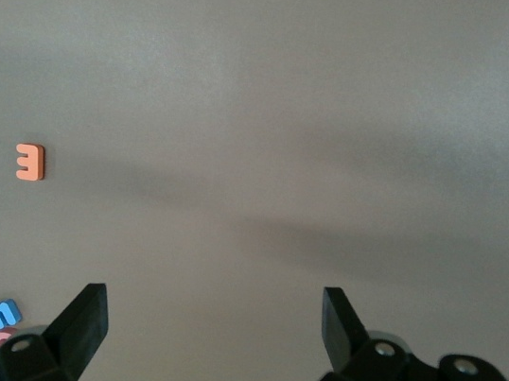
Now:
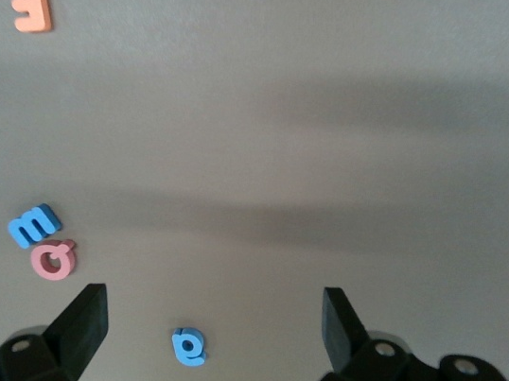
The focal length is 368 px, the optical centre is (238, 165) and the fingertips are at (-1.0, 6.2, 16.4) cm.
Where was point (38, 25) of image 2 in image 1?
[33, 176]
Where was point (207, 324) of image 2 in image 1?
out of view
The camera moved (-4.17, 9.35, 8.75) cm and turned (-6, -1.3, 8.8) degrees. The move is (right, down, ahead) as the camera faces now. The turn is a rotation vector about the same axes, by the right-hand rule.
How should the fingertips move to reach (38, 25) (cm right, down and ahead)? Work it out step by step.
In image 1: (33, 176)
Lens distortion: small
Corrected for the turn = (33, 176) rotated by (6, 1.3, -8.8) degrees = (45, 168)
Parallax in y = 168 - 25 = 143 px
Pixels from centre = 168 - 165 = 3 px
Depth = (focal length · move down - pixels from centre · move ahead) / parallax = (368 · 9.35 - 3 · 8.75) / 143 = (3440.8 - 26.25) / 143 = 3414.55 / 143 = 23.9 cm
Right of the camera ≈ -13.2 cm
Down from the camera ≈ -9.2 cm
From the fingertips = (right, down, depth) - fingertips = (-13.2, -9.2, 23.9) - (-1.0, 6.2, 16.4) = (-12.2, -15.4, 7.5) cm
Between the fingers? no
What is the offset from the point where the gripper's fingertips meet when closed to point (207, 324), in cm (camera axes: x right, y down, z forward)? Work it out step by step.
In image 1: out of view, so can't triangulate
Depth by eye ≈ 29.8 cm
Right of the camera = (x - centre x) · depth / focal length = (207 - 238) · 29.8 / 368 = -2.5 cm
Down from the camera = (y - centre y) · depth / focal length = (324 - 165) · 29.8 / 368 = 12.9 cm
From the fingertips = (right, down, depth) - fingertips = (-2.5, 12.9, 29.8) - (-1.0, 6.2, 16.4) = (-1.5, 6.7, 13.4) cm
Between the fingers? no
